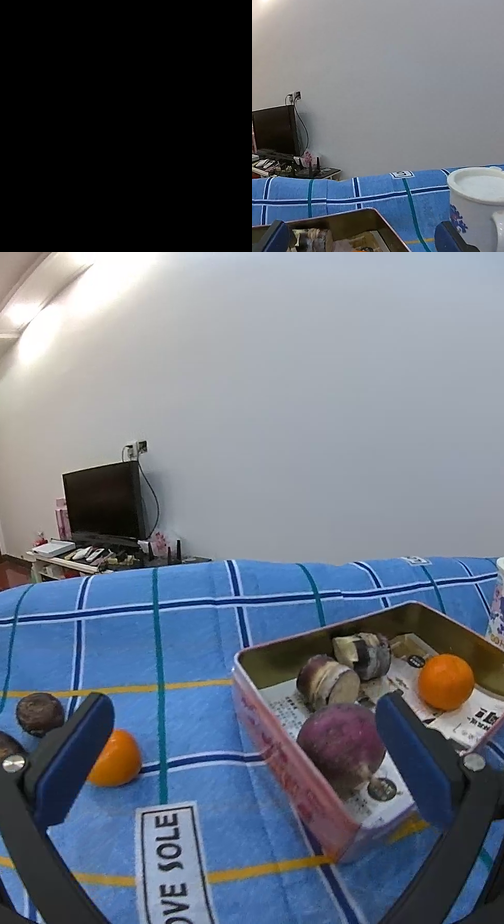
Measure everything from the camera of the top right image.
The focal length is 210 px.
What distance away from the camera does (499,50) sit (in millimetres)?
940

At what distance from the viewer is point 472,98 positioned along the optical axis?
1.060m

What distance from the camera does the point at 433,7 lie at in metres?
1.098

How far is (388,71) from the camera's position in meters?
1.320

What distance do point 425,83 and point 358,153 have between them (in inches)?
26.96

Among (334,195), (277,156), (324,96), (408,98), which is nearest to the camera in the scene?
(334,195)

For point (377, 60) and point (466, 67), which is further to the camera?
point (377, 60)

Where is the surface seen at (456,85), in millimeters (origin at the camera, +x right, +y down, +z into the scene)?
(427, -238, 1104)

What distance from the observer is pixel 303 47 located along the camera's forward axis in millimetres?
1710

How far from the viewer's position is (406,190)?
1.036ft

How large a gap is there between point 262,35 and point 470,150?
242.2 cm

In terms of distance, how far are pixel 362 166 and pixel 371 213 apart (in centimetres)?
125.7

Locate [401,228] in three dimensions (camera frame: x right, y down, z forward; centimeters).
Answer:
(3.6, 14.5, 27.7)

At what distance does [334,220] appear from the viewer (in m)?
0.251

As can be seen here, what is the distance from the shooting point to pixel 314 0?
1.588m

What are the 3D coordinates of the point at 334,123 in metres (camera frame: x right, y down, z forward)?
(-0.328, -0.025, 1.604)

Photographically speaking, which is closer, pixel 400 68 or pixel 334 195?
pixel 334 195

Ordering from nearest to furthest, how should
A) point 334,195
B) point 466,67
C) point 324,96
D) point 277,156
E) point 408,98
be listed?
1. point 334,195
2. point 466,67
3. point 408,98
4. point 324,96
5. point 277,156

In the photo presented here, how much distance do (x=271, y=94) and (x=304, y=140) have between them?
2.363 ft

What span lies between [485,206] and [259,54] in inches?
103.82

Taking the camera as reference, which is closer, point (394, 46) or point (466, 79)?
point (466, 79)

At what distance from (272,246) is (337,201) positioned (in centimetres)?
22.9

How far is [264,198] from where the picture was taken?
29.7 centimetres
